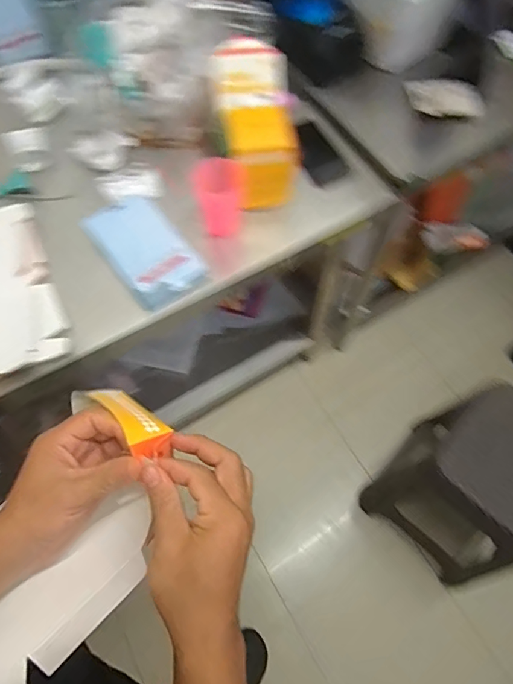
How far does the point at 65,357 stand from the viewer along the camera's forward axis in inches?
28.10

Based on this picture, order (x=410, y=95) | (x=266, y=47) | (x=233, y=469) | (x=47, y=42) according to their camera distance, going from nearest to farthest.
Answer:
(x=233, y=469) → (x=266, y=47) → (x=410, y=95) → (x=47, y=42)

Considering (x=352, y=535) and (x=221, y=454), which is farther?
(x=352, y=535)

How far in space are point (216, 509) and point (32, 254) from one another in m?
0.632

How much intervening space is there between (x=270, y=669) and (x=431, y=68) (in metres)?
1.532

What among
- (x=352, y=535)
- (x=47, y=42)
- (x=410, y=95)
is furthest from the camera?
(x=352, y=535)

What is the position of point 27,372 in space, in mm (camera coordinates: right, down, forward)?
(-344, 46, 699)

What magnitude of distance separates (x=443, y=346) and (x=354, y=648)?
96.0 cm

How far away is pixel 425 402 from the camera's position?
1462 millimetres

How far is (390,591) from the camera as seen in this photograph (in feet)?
4.337

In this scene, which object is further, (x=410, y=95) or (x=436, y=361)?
(x=436, y=361)

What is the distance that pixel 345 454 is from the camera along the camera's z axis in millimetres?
1444

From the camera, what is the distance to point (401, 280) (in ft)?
4.659

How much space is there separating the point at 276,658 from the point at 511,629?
617 mm

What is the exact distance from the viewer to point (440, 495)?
4.231ft

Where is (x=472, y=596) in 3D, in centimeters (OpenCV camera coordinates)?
(57.0, 67.2, 122.7)

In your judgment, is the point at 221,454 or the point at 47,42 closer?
the point at 221,454

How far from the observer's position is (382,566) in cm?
134.6

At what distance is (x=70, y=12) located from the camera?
0.925 meters

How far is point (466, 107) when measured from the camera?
894mm

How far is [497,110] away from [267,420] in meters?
1.047

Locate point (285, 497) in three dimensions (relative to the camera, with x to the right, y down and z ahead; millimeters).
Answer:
(89, 482, 1443)

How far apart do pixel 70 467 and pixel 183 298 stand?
42.5cm
